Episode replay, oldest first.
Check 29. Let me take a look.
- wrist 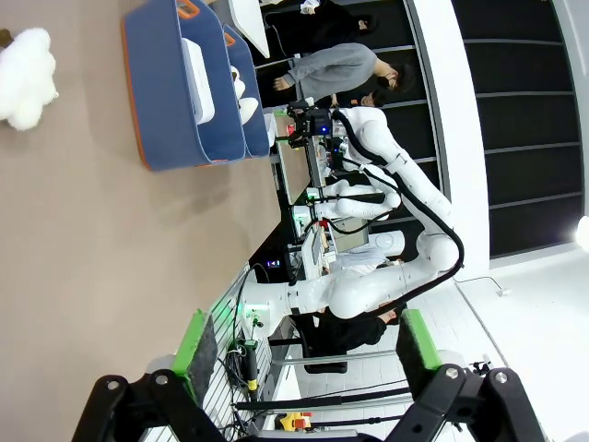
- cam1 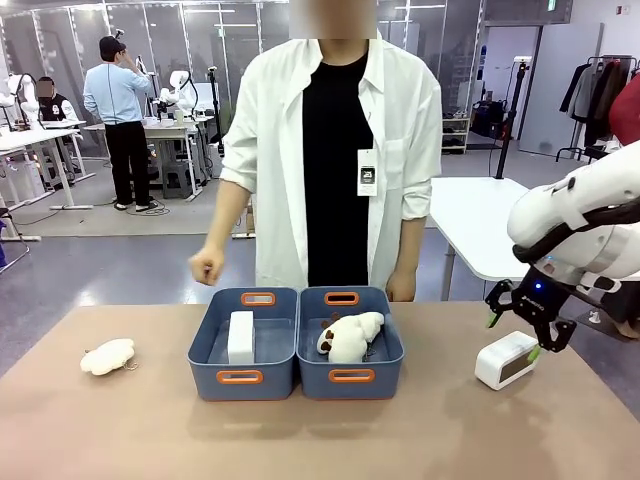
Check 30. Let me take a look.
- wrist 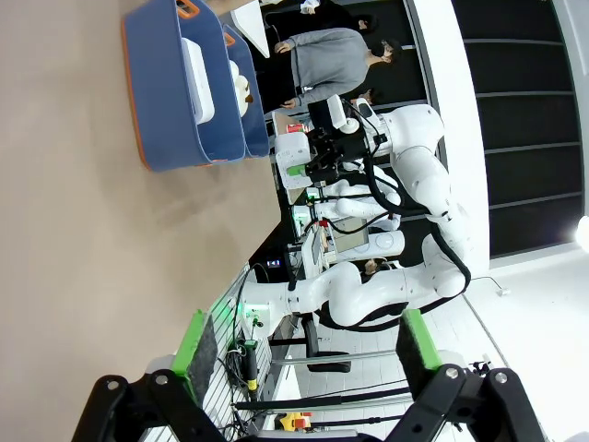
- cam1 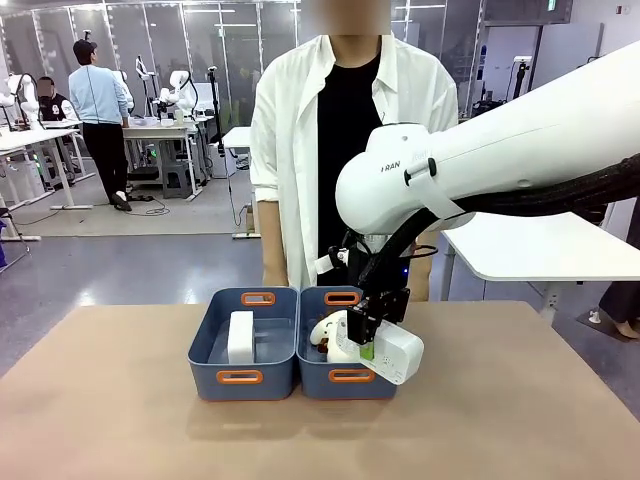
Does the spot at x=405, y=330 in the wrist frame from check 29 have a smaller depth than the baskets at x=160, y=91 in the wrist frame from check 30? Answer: yes
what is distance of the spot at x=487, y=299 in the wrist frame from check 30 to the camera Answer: 343.9 centimetres
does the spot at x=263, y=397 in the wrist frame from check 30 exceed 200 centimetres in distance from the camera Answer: no
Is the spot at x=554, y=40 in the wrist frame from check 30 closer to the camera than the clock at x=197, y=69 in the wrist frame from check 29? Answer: no
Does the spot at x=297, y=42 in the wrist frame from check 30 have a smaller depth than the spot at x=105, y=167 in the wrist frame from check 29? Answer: no
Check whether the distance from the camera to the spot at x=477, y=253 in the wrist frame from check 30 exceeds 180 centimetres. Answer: yes
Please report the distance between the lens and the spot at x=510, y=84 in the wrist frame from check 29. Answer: 341.1 centimetres
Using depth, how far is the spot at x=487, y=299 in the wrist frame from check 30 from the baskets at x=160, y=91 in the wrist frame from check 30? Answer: 406.7 centimetres
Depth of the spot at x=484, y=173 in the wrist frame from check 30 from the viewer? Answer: 377.4 centimetres
